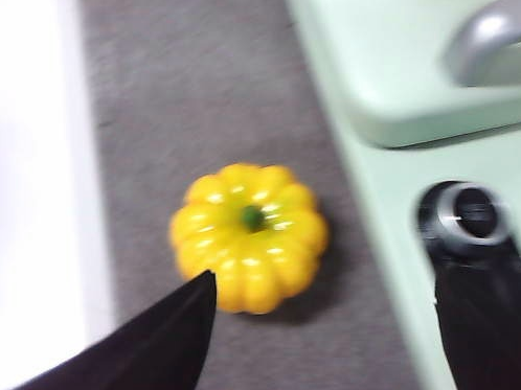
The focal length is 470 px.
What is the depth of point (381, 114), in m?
0.239
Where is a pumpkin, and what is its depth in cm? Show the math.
Pixel: (249, 235)
Edges: (193, 183), (306, 289)
Apparent size = √((306 − 193)² + (289 − 183)²) = 155 px
Physical size ≈ 8.2 cm
Distance = focal length × physical size / apparent size = 470 × 8.2 / 155 = 24.9 cm
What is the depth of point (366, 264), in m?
0.289
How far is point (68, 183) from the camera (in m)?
0.294
